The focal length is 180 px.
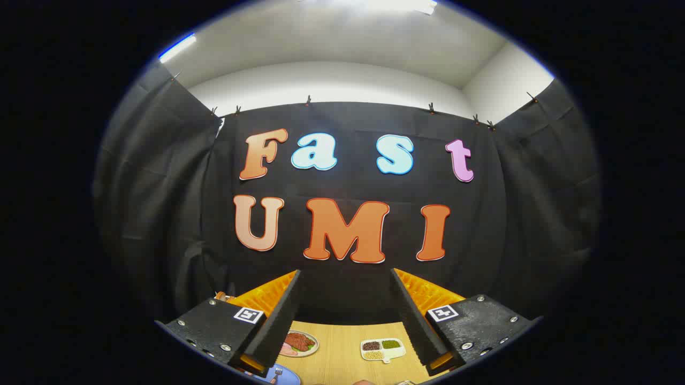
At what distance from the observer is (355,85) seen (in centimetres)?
119.9

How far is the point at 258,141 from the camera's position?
87.8 cm

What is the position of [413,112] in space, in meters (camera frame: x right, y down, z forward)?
(0.390, -0.585, 0.857)

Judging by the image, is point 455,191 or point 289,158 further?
point 289,158

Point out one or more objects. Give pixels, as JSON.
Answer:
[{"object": "blue plate", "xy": [284, 378]}, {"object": "wooden table", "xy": [342, 353]}]

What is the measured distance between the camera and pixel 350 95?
117.6 cm

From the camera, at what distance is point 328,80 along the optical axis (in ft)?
3.956

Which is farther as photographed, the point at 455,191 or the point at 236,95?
the point at 236,95

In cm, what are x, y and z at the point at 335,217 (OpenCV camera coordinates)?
(-5.0, 9.0, 76.2)

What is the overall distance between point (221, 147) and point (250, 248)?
2.452 feet

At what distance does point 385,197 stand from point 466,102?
5.268 ft

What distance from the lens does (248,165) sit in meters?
0.853

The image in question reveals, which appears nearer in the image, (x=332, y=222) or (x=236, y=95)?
(x=332, y=222)

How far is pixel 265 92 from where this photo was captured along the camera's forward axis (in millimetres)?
1182

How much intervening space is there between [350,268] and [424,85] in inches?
72.77

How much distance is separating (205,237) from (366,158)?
3.414 ft

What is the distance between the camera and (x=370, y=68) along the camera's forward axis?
124.7 centimetres

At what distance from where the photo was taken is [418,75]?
1252mm
